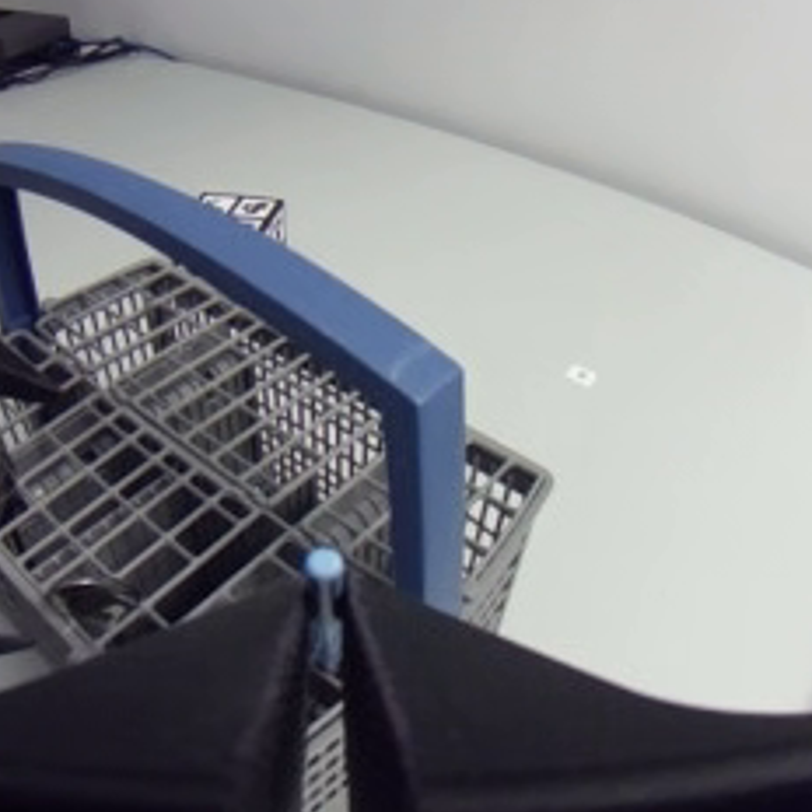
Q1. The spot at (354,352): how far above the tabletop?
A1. 21.0 cm

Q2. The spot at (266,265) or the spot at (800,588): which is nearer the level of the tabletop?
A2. The spot at (800,588)

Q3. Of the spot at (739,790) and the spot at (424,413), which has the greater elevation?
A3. The spot at (739,790)

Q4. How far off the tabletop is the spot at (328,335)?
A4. 21.1 cm

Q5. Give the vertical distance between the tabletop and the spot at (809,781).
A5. 27.1 cm

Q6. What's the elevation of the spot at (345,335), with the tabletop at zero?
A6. 21.1 cm

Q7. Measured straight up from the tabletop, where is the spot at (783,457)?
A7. 0.0 cm

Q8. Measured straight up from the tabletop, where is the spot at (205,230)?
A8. 21.8 cm

